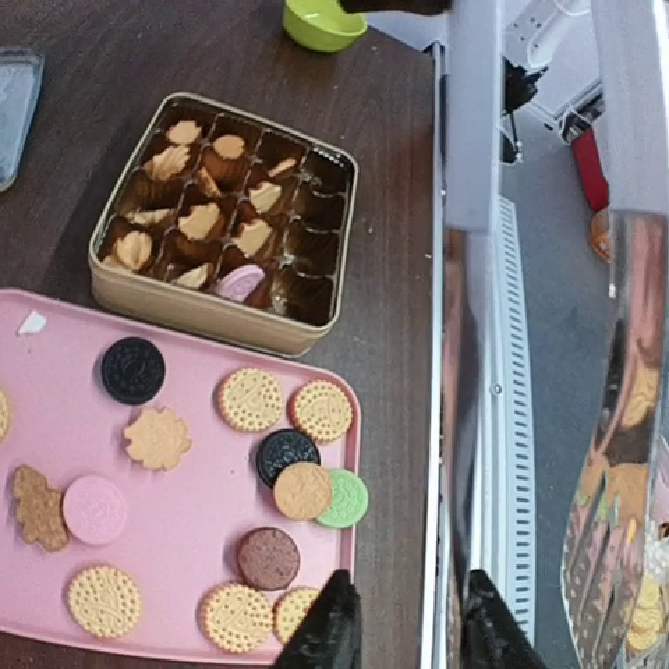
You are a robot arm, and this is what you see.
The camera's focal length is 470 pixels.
<question>Would packing the tan cookie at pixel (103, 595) away shrink the tally of items left of the gripper in the camera's view?
[a] no
[b] yes</question>
<answer>[b]</answer>
<question>If you cut the picture in two and binned the half with the tan cookie, which half, left or right, did you bin?
[a] right
[b] left</question>
<answer>[b]</answer>
